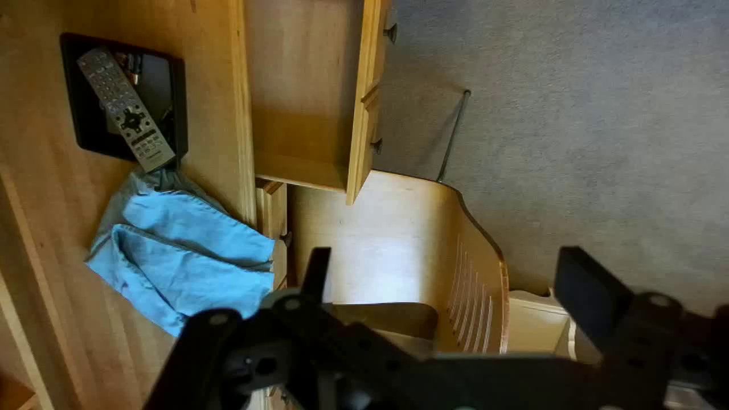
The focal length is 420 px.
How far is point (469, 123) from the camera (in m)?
1.36
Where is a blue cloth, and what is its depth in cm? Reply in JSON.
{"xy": [180, 258], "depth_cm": 72.3}
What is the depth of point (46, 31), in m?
0.63
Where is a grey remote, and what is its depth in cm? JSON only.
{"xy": [99, 67], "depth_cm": 59.5}
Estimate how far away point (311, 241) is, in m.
1.15
